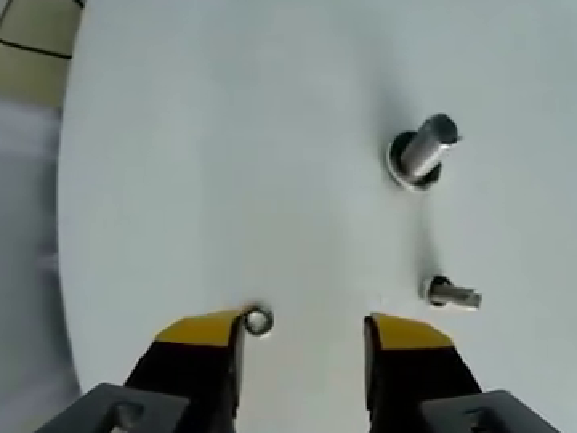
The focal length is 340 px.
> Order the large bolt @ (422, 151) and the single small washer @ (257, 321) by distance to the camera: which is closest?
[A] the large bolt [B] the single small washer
[A]
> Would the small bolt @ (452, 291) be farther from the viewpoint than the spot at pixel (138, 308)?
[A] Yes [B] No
[B]
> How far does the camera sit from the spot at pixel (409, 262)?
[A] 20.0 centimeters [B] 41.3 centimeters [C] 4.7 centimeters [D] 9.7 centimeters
[A]
